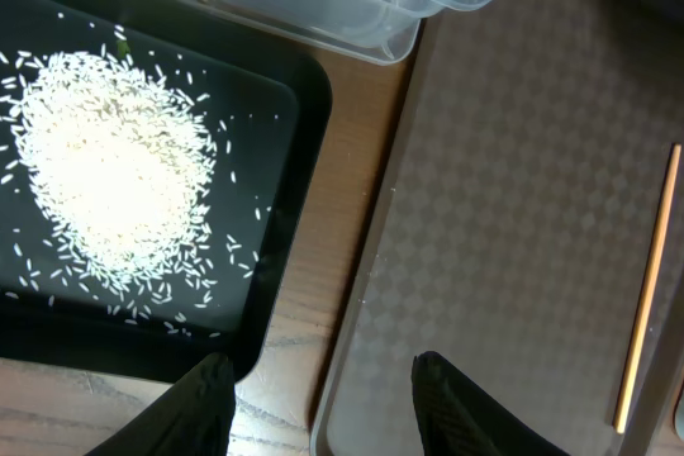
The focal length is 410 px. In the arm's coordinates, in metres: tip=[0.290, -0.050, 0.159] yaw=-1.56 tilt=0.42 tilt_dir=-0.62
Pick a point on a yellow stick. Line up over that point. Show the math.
Yellow stick: pixel (661, 226)
Where the gripper would land: (249, 251)
Error right in the picture: about 0.329 m
Error up in the picture: about 0.009 m
Picture right, in the arm's axes = (cos(yaw), sin(yaw)) = (cos(-1.56), sin(-1.56)) = (0.011, -1.000)
Picture up, in the arm's axes = (-sin(yaw), cos(yaw)) = (1.000, 0.011)
Move = error right * picture right + error up * picture up = 0.329 * (0.011, -1.000) + 0.009 * (1.000, 0.011) = (0.013, -0.329) m
New position = tip + move = (0.290, -0.050) + (0.013, -0.329) = (0.303, -0.379) m
Length of the move = sqrt(0.013^2 + (-0.329)^2) = 0.329 m
Lined up to begin with (within 0.02 m)? 0.329 >= 0.02, so no
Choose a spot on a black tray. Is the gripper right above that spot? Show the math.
Black tray: pixel (264, 81)
Where the gripper would land: (249, 251)
Error right in the picture: about 0.009 m
Error up in the picture: about 0.101 m
Picture right, in the arm's axes = (cos(yaw), sin(yaw)) = (cos(-1.56), sin(-1.56)) = (0.011, -1.000)
Picture up, in the arm's axes = (-sin(yaw), cos(yaw)) = (1.000, 0.011)
Move = error right * picture right + error up * picture up = 0.009 * (0.011, -1.000) + 0.101 * (1.000, 0.011) = (0.101, -0.008) m
New position = tip + move = (0.290, -0.050) + (0.101, -0.008) = (0.391, -0.058) m
Length of the move = sqrt(0.101^2 + (-0.008)^2) = 0.101 m
Lined up (within 0.02 m)? 0.101 >= 0.02, so no
